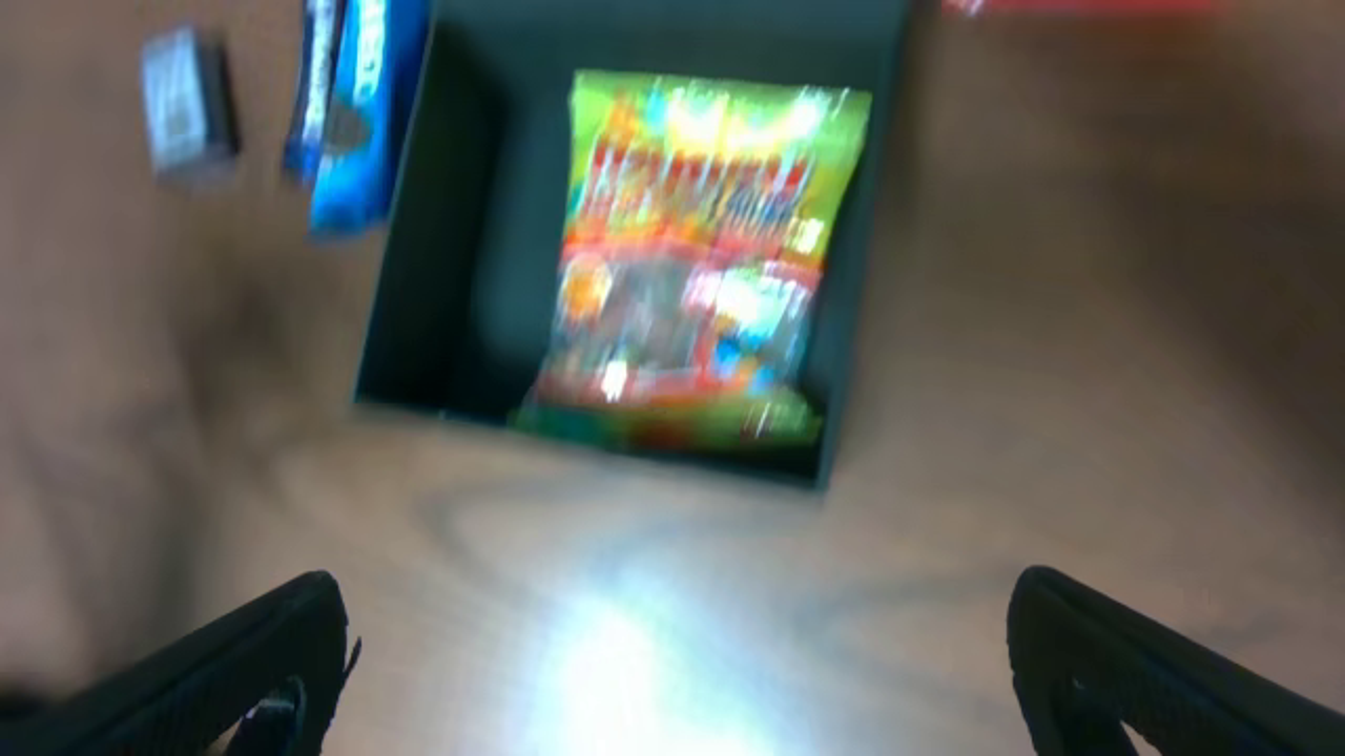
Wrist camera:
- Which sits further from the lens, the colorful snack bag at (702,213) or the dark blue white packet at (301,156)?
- the dark blue white packet
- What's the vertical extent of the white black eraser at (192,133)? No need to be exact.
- 1 inch
